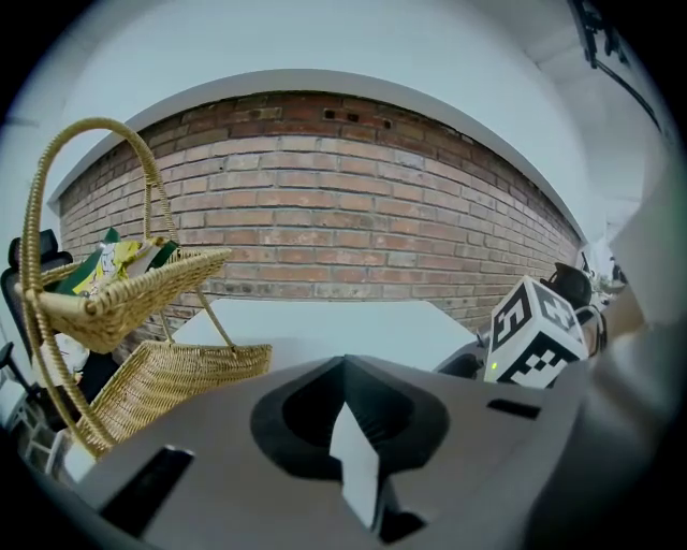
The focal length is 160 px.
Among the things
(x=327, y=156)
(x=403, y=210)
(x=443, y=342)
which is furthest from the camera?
(x=403, y=210)

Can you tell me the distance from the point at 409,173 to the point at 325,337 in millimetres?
576

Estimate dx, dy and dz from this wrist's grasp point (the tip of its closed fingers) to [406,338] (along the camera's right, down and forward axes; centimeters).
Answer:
(15.3, 10.5, 26.6)

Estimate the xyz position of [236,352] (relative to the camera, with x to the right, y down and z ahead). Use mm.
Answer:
(-170, 125, 222)

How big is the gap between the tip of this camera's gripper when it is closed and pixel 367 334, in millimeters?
301

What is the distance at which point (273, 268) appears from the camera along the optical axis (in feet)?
1.66

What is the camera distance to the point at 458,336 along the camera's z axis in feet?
1.22

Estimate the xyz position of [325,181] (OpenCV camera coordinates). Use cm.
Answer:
(-4.9, -29.2, 45.6)

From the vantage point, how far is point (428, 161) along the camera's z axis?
1.551 ft

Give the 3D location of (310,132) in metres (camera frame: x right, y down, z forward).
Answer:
(-0.096, -0.448, 0.406)

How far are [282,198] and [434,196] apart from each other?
1.712 ft

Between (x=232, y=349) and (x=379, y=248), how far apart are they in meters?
0.49

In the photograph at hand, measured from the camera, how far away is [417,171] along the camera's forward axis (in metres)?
0.48

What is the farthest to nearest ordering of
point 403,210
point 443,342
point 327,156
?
point 403,210
point 327,156
point 443,342

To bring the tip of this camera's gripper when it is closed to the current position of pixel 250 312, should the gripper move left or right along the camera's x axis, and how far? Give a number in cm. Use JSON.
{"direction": "left", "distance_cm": 28.0}

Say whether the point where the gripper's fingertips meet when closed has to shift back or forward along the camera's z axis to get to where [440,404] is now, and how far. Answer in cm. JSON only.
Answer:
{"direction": "back", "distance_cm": 6.6}

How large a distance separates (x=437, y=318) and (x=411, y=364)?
0.837 ft

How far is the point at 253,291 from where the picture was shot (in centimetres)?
51.6

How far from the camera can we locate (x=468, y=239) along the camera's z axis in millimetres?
575

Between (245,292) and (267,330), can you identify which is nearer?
(267,330)

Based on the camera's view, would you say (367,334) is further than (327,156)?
No

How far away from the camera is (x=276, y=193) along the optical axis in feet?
1.47

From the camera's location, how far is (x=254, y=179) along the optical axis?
425 mm

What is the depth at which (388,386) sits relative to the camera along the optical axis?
0.06 meters

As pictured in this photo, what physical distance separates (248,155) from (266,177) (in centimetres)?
10.4

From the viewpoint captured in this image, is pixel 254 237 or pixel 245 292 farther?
pixel 245 292

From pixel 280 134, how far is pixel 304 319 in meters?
0.57
